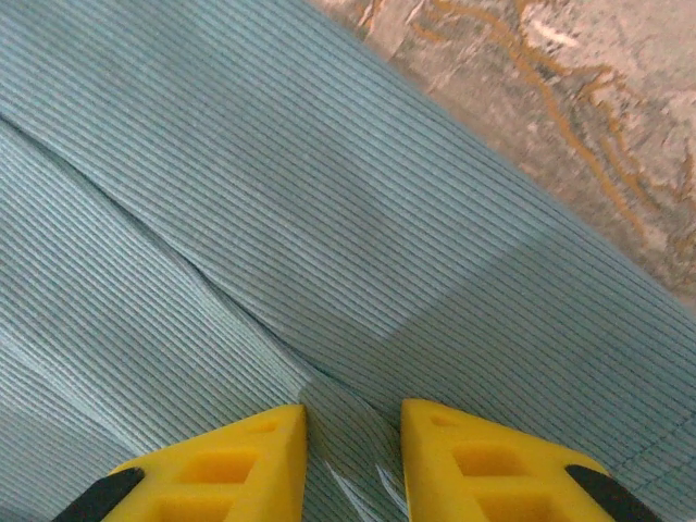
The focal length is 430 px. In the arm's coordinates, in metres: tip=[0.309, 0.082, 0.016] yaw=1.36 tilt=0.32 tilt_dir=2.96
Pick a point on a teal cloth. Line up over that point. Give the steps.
Teal cloth: at (250, 227)
Spot straight below the gripper: (354, 422)
Gap right in the image ≈ -0.021 m
Gap up in the image ≈ 0.044 m
Image right, in the arm's axes = (cos(yaw), sin(yaw)) = (cos(1.36), sin(1.36)) = (0.209, 0.978)
Image up, in the arm's axes = (-sin(yaw), cos(yaw)) = (-0.978, 0.209)
Move = gap right * image right + gap up * image up = -0.021 * (0.209, 0.978) + 0.044 * (-0.978, 0.209) = (-0.047, -0.011) m
Target = tip + move = (0.309, 0.082) + (-0.047, -0.011) = (0.262, 0.071) m
Distance to move = sqrt((-0.047)^2 + (-0.011)^2) = 0.048 m
Lined up already (within 0.02 m)? 0.048 >= 0.02, so no
